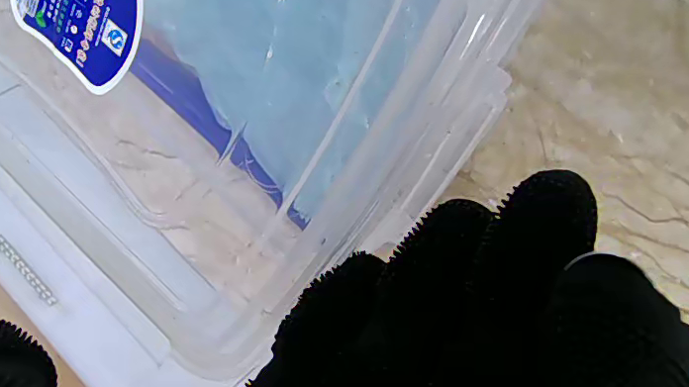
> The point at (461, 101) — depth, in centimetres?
Its depth is about 22.6 centimetres.
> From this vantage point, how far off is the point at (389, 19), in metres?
Estimated at 0.226 metres.
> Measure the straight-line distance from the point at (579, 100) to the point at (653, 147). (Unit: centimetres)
Around 2.8 centimetres.
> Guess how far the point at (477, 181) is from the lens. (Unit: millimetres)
240 millimetres, roughly.
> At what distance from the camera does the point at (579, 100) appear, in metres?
Looks like 0.203 metres.
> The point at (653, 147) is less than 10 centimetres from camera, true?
no
